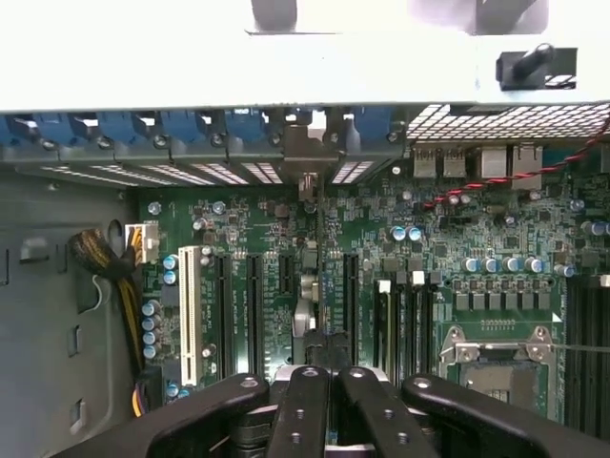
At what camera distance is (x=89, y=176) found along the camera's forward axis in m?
0.171

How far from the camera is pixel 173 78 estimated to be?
9.0 cm

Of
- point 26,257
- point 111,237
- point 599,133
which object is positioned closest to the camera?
point 26,257

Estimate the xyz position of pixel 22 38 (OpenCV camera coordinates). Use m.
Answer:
(-0.068, -0.047, 0.089)

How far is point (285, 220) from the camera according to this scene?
0.241 m

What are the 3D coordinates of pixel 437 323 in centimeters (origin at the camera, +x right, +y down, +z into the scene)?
(8.6, 5.8, 24.2)

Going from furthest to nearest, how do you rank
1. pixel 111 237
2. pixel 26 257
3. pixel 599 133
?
pixel 111 237 > pixel 599 133 > pixel 26 257

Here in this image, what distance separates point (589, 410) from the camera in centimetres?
24.1

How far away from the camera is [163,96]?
0.090 meters

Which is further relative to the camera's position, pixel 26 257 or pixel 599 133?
pixel 599 133

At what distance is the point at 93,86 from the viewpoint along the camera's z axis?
90mm

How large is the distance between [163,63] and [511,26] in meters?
0.257

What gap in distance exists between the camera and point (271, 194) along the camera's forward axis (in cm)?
24.1

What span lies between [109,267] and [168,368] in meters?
0.094

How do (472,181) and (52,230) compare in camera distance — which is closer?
(52,230)

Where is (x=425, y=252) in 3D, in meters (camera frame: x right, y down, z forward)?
(0.078, 0.012, 0.240)

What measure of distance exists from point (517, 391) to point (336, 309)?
129 millimetres

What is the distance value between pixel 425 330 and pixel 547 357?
82mm

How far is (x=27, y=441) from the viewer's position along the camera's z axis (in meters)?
0.155

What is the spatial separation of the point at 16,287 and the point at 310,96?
0.143 metres

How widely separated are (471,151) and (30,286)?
235 mm

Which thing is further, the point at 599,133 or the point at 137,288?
the point at 137,288

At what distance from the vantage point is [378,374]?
118 millimetres
